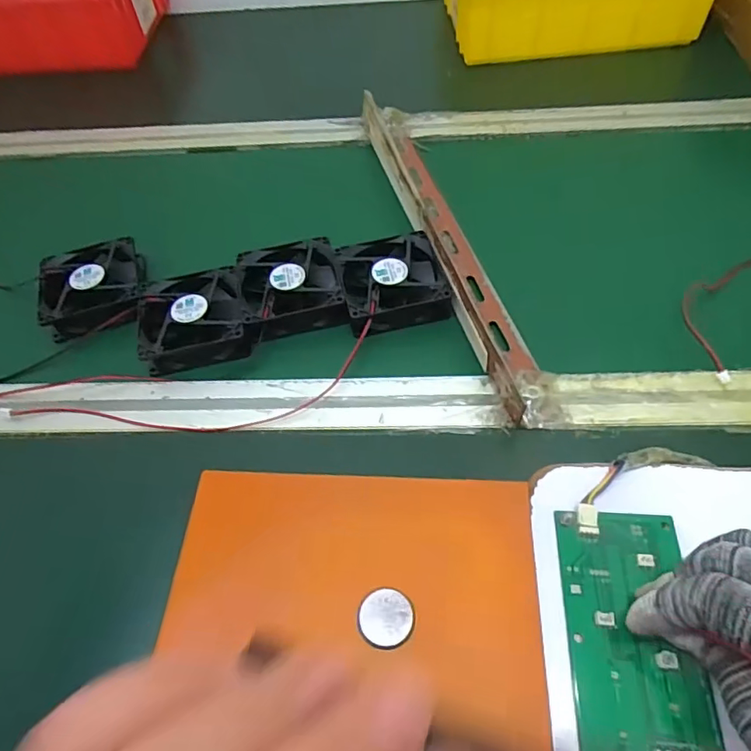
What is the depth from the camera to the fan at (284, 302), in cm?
44.4
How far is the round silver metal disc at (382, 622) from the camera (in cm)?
28.5
